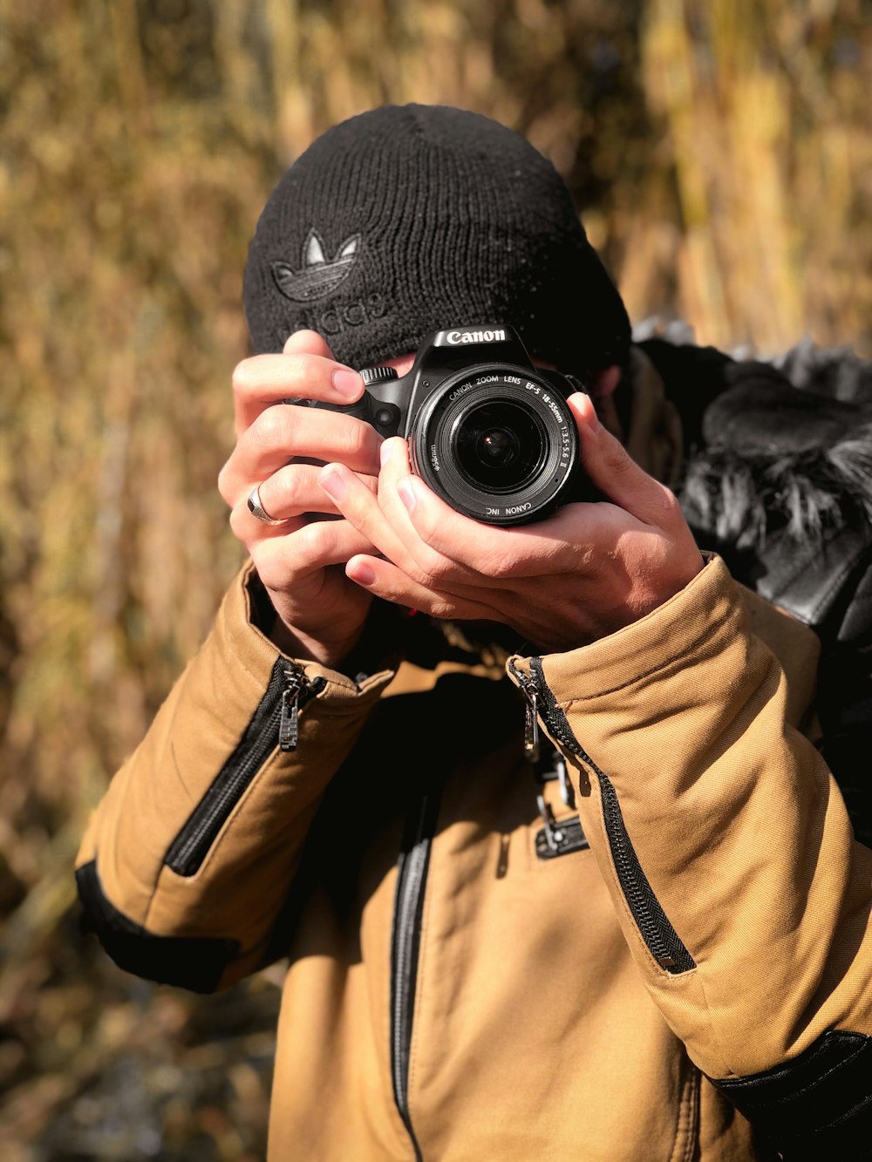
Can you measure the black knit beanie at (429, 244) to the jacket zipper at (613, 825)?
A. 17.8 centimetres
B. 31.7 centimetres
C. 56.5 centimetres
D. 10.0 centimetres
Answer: B.
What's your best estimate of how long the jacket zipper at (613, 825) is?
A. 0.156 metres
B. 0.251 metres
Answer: A.
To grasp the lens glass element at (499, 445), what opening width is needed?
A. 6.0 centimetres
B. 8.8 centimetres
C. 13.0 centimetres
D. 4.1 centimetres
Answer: D.
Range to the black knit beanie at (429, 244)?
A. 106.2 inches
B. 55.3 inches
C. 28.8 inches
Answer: C.
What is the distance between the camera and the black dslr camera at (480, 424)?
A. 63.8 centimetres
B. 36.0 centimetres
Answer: A.
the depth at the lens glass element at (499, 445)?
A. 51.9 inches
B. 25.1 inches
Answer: B.
